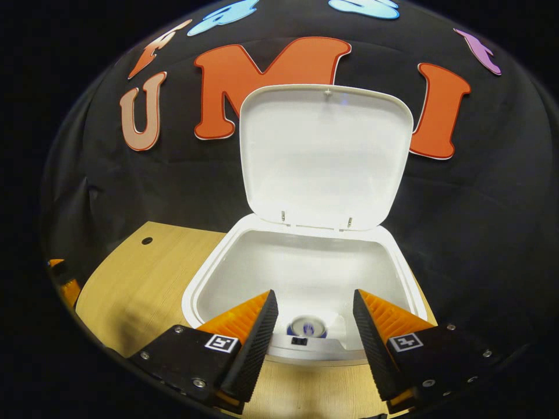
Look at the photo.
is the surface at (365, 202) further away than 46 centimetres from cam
nope
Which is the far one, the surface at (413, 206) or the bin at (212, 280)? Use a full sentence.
Of the surface at (413, 206) and the bin at (212, 280), the camera is farther from the surface at (413, 206).
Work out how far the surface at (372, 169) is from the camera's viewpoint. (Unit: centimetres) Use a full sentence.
The depth of the surface at (372, 169) is 17.8 centimetres.
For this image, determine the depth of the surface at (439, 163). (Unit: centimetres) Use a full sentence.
The surface at (439, 163) has a depth from the camera of 31.8 centimetres.
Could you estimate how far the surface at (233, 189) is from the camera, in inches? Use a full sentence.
The z-distance from the camera to the surface at (233, 189) is 19.7 inches.
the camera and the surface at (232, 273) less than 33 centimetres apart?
yep
